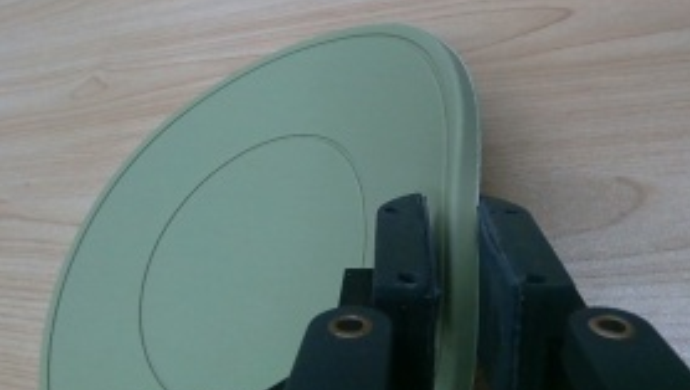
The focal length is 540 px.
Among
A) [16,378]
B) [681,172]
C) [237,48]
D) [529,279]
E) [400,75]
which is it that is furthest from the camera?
[237,48]

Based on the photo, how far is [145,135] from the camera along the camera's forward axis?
21.8 cm

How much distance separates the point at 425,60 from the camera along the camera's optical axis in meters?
0.151

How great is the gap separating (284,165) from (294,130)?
0.040ft

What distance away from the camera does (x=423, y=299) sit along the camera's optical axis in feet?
0.248

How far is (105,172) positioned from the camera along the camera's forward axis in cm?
21.7

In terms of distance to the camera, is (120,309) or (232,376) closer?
(232,376)

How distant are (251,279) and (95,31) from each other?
177mm

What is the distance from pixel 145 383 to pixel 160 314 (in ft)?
0.073

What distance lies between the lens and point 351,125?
0.165 m

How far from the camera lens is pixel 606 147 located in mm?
138

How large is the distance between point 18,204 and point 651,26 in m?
0.240

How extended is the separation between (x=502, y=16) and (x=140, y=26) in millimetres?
167

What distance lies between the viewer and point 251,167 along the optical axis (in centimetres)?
17.9

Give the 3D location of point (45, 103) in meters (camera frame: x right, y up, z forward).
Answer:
(-0.134, 0.041, 0.257)

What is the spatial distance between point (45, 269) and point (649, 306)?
0.199 meters

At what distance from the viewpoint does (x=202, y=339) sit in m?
0.152

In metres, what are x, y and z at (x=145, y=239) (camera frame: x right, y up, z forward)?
(-0.065, -0.015, 0.184)

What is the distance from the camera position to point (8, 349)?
7.67 inches

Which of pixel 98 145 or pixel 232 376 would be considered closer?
pixel 232 376

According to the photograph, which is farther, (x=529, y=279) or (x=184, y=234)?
(x=184, y=234)

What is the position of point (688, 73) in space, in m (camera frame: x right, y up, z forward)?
(0.094, 0.033, 0.138)

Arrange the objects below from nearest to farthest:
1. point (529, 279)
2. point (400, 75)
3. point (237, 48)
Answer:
point (529, 279)
point (400, 75)
point (237, 48)
